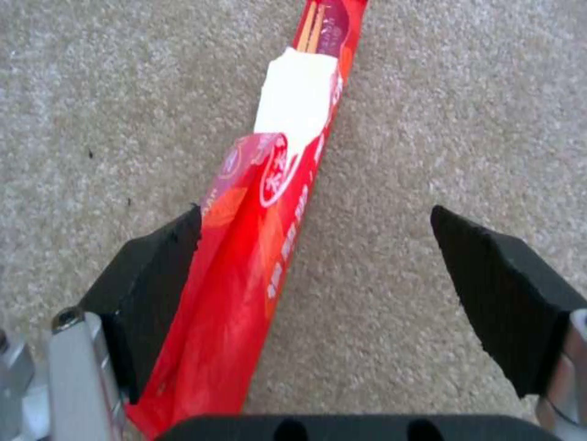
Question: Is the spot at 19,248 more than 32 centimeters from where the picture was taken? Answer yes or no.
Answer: No.

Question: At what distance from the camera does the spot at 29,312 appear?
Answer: 15.9 centimeters.

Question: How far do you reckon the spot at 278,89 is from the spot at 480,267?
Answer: 11.2 centimeters.

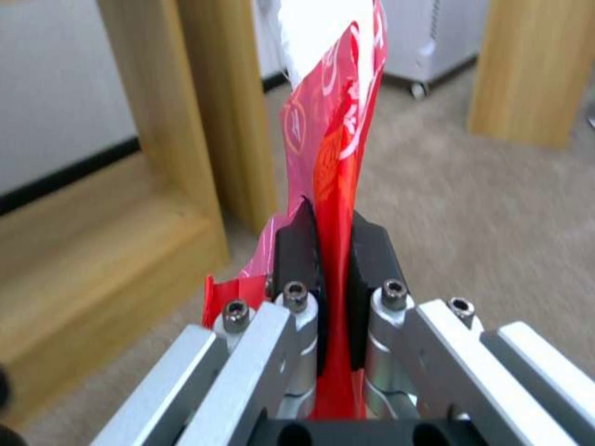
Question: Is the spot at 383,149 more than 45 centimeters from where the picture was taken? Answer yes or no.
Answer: Yes.

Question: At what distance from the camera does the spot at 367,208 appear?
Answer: 68.6 centimeters.

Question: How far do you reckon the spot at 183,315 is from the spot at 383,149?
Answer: 61.9 centimeters.

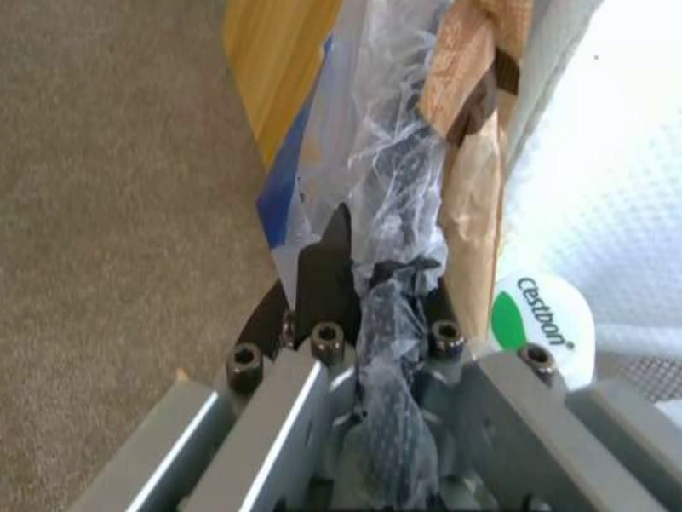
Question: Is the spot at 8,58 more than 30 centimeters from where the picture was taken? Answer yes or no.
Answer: Yes.

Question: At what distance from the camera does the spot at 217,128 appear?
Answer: 60.5 centimeters.

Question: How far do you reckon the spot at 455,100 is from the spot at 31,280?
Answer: 44.2 centimeters.

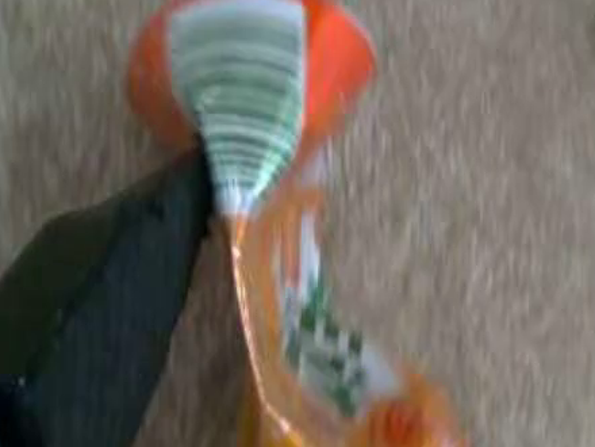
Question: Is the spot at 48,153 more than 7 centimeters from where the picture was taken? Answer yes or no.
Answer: Yes.

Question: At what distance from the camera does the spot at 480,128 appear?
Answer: 26.9 centimeters.

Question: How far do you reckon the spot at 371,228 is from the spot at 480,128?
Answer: 7.8 centimeters.

